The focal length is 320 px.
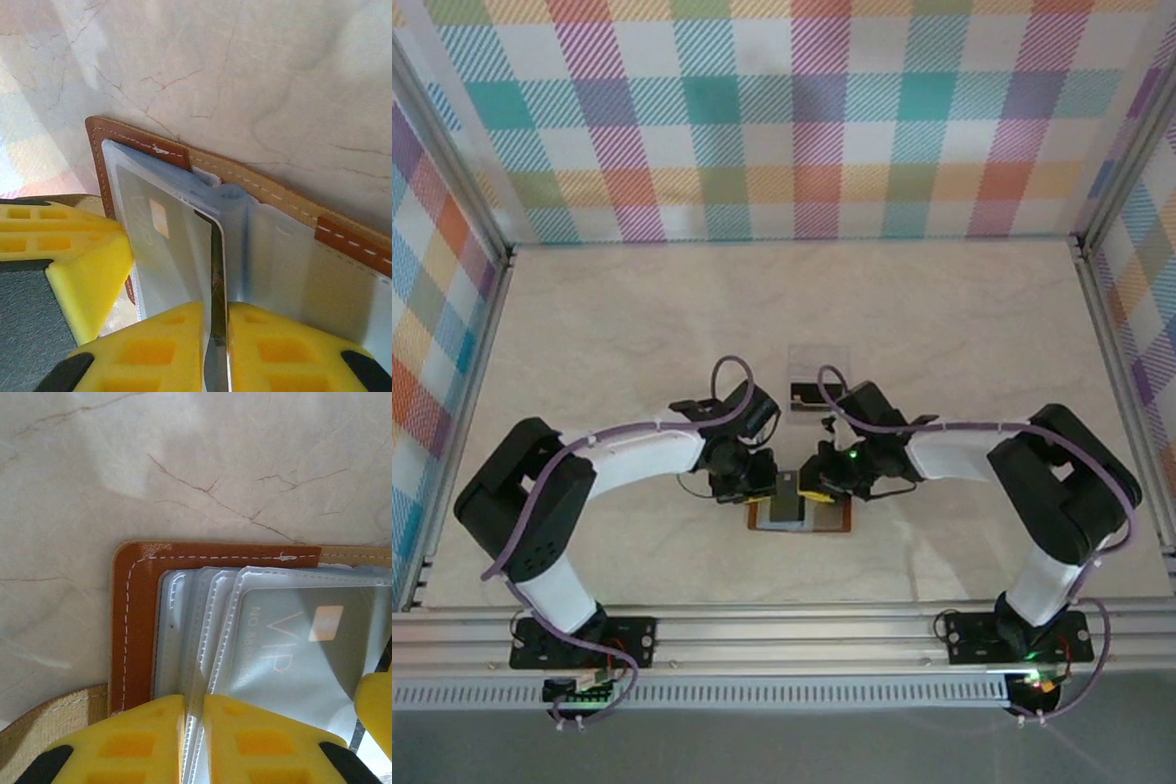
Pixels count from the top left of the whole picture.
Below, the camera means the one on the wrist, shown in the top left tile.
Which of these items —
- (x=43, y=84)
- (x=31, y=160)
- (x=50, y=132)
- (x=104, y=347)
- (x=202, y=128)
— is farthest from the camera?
(x=31, y=160)

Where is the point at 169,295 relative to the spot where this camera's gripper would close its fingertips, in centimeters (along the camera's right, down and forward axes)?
(-1.5, 0.1, 2.4)

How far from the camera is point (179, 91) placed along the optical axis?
0.09 m

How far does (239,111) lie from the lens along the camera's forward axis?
75 millimetres

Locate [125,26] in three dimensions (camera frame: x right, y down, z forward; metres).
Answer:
(-0.020, -0.049, 0.094)

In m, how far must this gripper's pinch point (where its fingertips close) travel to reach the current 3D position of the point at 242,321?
0.02

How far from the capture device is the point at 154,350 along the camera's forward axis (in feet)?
0.23

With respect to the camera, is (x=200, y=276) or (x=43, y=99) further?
(x=43, y=99)

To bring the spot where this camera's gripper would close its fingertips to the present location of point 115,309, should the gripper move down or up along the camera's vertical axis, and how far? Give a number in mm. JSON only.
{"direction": "down", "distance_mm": 43}

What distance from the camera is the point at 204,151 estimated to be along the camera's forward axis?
0.09 metres

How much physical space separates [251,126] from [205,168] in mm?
19

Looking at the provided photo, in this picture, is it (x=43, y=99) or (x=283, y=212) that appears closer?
(x=283, y=212)

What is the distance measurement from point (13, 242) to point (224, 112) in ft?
0.26

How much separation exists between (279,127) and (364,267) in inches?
1.31

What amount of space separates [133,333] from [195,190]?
3.7 centimetres

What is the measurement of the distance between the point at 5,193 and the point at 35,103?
0.762 feet

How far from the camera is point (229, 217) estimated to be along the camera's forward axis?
0.08m

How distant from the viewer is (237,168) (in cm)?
7.9

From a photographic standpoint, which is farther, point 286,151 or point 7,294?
point 7,294

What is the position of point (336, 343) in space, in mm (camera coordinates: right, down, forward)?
(29, 30, 64)

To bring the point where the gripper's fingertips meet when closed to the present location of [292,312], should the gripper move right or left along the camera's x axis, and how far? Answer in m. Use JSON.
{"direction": "right", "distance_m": 0.019}

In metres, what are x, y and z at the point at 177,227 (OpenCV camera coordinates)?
(-0.005, 0.009, 0.094)

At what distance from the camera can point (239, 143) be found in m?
0.08

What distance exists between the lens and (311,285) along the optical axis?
72 millimetres

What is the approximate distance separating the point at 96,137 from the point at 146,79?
41 mm

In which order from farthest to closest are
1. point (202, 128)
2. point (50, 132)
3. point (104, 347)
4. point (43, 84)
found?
point (50, 132), point (43, 84), point (202, 128), point (104, 347)

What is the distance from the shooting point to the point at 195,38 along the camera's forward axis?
0.251ft
